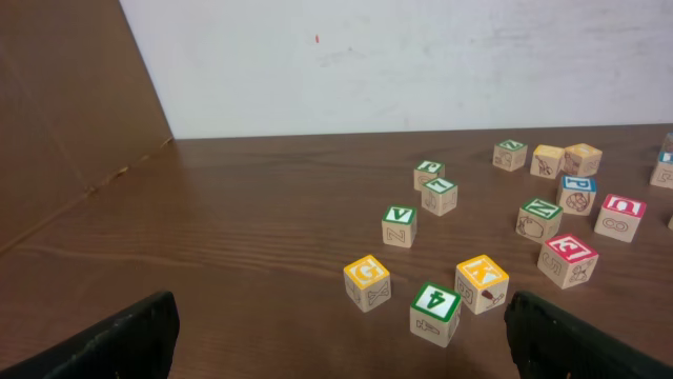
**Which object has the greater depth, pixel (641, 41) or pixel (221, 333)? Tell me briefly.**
From the camera's viewpoint, the farther of pixel (641, 41) and pixel (221, 333) is pixel (641, 41).

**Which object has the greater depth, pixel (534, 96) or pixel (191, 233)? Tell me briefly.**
From the camera's viewpoint, the farther of pixel (534, 96) and pixel (191, 233) is pixel (534, 96).

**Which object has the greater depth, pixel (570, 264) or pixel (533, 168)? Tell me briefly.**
From the camera's viewpoint, the farther of pixel (570, 264) and pixel (533, 168) is pixel (533, 168).

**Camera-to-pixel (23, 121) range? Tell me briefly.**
From the lens, pixel (23, 121) is about 46.2cm away.

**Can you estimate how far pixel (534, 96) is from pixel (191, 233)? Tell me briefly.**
Straight-line distance, pixel (191, 233) to pixel (534, 96): 54.3cm.

